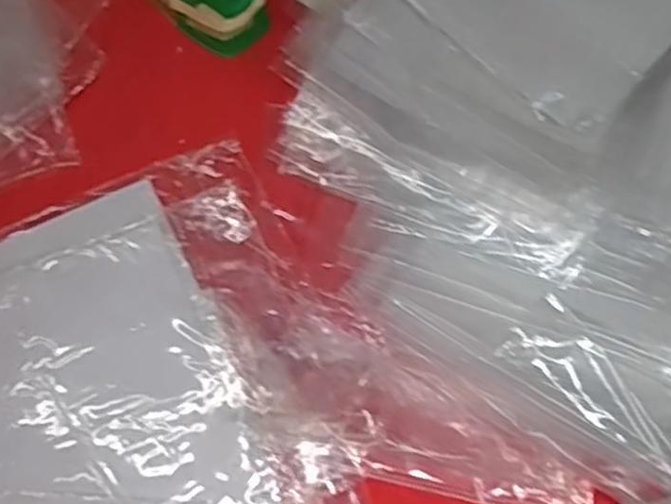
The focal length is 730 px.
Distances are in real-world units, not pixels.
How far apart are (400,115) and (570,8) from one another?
0.538 feet

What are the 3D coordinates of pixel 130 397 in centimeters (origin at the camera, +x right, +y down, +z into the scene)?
(-13.9, 9.9, 49.4)

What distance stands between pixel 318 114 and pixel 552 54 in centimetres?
17.8

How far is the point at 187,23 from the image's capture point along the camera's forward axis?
1.838ft

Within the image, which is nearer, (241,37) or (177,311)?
(177,311)

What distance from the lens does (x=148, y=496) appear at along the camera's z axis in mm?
475

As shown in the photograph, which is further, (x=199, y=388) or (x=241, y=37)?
(x=241, y=37)

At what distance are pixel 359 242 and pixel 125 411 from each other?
197 millimetres

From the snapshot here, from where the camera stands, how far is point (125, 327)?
505 mm

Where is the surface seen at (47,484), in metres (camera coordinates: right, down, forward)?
(-0.187, 0.151, 0.472)

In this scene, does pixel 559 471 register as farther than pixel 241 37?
No

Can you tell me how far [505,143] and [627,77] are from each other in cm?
11.2

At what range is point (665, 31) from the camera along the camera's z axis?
0.544m

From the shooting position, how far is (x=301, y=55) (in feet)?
1.726

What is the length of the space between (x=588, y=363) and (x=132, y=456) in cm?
29.7

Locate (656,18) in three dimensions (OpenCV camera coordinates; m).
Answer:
(0.243, -0.177, 0.551)

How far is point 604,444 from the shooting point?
469 mm

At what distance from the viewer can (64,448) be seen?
0.480m

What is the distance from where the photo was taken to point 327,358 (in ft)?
1.665

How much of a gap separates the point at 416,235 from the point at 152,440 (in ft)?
0.748

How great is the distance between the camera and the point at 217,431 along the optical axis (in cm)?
49.0
